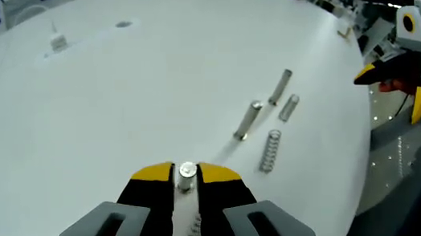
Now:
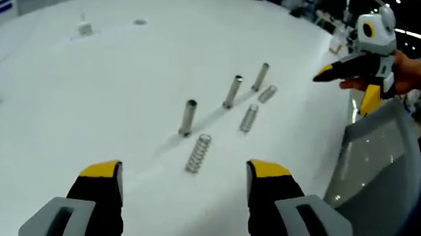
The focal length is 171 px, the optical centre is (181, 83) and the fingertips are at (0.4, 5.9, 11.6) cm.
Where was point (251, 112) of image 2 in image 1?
[271, 141]
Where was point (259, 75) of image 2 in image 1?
[279, 86]
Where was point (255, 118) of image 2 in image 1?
[277, 149]
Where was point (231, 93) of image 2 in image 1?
[246, 122]
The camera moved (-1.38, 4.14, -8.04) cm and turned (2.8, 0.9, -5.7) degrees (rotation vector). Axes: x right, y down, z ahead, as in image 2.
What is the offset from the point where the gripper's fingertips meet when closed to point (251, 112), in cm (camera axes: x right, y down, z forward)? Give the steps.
In image 1: (271, 141)
Lens distortion: too large to triangulate
Depth ≈ 24.7 cm
Right of the camera ≈ 10.7 cm
Down from the camera ≈ 4.6 cm
From the fingertips = (right, down, depth) − fingertips = (10.7, 4.6, 24.7) − (0.4, 5.9, 11.6) = (10.3, -1.3, 13.1) cm
Between the fingers? no
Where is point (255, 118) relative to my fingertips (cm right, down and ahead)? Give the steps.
In image 1: (277, 149)
Lens distortion: too large to triangulate
Depth ≈ 24.6 cm
Right of the camera ≈ 11.4 cm
Down from the camera ≈ 5.5 cm
From the fingertips = (right, down, depth) − fingertips = (11.4, 5.5, 24.6) − (0.4, 5.9, 11.6) = (11.0, -0.4, 13.0) cm
Between the fingers? no
